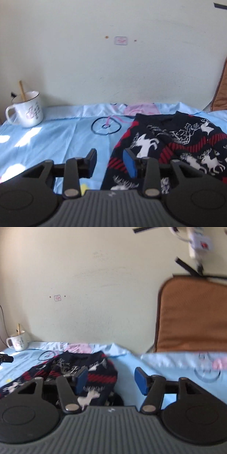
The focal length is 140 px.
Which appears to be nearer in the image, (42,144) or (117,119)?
(42,144)

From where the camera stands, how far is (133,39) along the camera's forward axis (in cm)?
34.8

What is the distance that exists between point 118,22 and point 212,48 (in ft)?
1.06

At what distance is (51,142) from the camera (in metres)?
0.32

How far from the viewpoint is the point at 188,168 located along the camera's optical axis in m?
0.08

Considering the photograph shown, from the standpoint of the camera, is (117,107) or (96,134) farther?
(117,107)

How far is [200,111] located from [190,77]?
0.450 ft

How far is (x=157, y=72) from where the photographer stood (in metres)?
0.40

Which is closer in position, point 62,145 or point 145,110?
point 62,145

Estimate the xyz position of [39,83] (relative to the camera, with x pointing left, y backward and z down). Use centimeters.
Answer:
(25.4, -41.7, -10.8)

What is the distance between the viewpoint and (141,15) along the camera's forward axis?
12.08 inches

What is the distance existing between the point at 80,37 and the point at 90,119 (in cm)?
24.8

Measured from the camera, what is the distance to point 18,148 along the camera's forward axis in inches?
11.31

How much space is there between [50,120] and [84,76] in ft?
0.58

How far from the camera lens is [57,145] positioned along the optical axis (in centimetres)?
30.9

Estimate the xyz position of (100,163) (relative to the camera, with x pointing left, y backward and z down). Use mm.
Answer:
(27, -267, 104)

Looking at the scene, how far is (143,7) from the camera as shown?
0.29 meters

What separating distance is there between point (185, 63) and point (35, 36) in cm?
48.5

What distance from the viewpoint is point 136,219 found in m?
0.04

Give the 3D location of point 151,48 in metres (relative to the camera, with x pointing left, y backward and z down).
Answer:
(-0.111, -0.361, -0.193)

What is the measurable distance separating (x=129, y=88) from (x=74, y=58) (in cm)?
19.7
